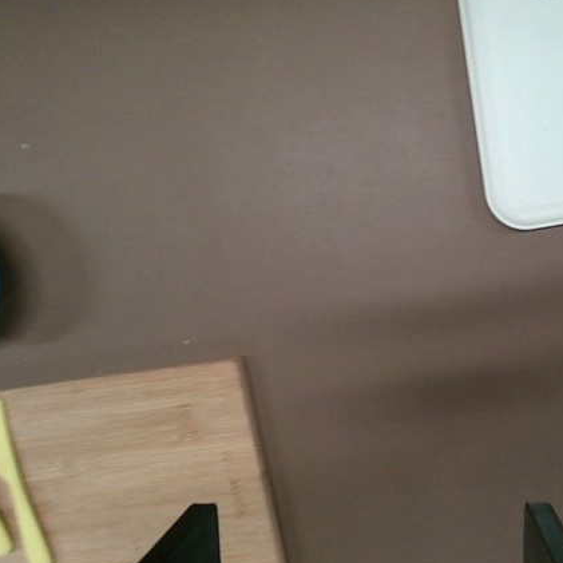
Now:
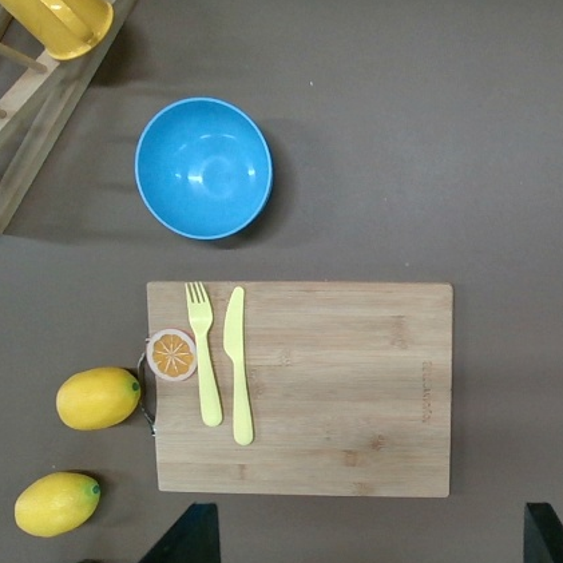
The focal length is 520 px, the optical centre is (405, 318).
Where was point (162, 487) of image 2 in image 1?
out of view
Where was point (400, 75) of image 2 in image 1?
[127, 120]
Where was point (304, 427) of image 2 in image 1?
[107, 540]
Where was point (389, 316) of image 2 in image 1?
[173, 406]
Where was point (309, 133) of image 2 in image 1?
[37, 206]
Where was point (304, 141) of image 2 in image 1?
[33, 216]
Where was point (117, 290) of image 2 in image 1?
out of view
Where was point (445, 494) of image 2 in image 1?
out of view
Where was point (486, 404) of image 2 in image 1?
[309, 485]
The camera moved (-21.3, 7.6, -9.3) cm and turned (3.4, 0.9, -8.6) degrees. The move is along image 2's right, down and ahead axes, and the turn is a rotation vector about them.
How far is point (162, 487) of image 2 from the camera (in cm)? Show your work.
In image 1: out of view, so can't triangulate
Depth ≈ 58.7 cm
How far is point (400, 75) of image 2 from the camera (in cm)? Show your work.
In image 1: (127, 120)
Lens distortion: small
Without the rotation = (127, 120) rotated by (-3.4, -0.9, 8.6) degrees = (153, 114)
Shift in x = 153 - 400 = -247 px
Pixels from centre = 153 - 405 = -252 px
Depth = (focal length × move right - pixels from centre × move ahead) / shift = (520 × (-21.3) - (-252) × (-9.3)) / (-247) = (-11076 - 2343.6) / (-247) = -13419.6 / (-247) = 54.3 cm
